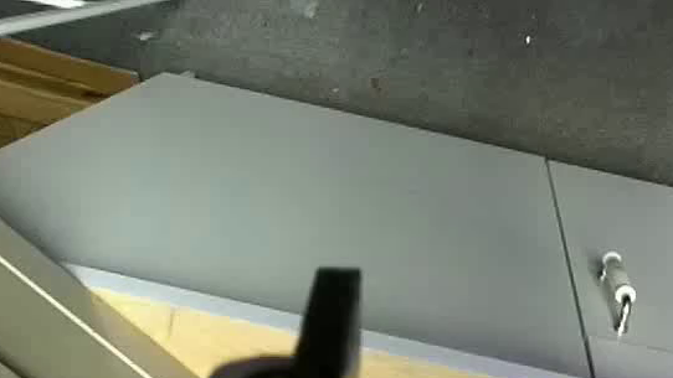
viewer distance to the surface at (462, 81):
1.44 meters
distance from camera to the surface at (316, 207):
0.90 meters
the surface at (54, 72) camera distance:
1.52 meters
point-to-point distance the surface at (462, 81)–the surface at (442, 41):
0.07 meters
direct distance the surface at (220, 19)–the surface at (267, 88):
0.13 meters
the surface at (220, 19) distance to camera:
1.49 meters
